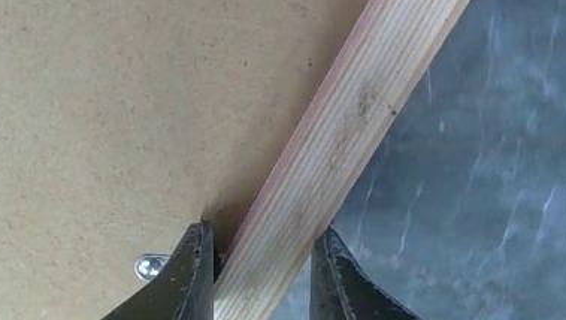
How much distance separates the camera from the table at (262, 240)? Measure in m. Just the number. 0.145
From where this photo was taken, how far away is the point at (179, 36)? Measure in m. Just the number. 0.141
Work out how far the point at (57, 187) is from the camera's viewpoint. Measure in m. Just the number. 0.151
